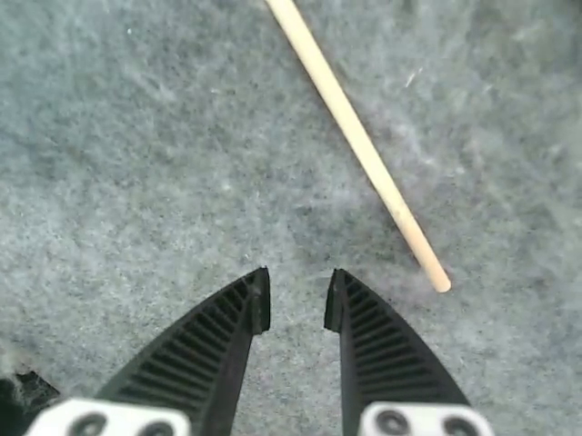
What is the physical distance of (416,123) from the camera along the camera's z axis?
0.402 feet

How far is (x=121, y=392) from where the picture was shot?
82mm

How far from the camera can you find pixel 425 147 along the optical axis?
125mm

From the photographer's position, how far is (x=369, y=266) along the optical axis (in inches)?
5.59

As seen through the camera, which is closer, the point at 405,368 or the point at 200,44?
the point at 405,368

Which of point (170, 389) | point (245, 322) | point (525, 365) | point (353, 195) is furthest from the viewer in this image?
point (525, 365)

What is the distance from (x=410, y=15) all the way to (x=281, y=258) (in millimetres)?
83

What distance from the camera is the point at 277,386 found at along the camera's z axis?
0.164 meters

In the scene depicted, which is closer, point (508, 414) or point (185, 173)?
point (185, 173)

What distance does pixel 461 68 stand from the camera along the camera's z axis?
117mm

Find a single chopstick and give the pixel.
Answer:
(359, 140)

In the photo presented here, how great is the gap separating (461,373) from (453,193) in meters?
0.077

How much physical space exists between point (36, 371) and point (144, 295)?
0.060 m

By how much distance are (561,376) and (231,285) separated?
0.138 metres

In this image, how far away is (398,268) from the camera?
14.2 centimetres

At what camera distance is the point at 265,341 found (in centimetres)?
15.5

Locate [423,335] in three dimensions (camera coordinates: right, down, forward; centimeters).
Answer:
(4.6, 4.4, 15.4)

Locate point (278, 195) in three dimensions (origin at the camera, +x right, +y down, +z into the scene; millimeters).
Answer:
(-7, -7, 132)
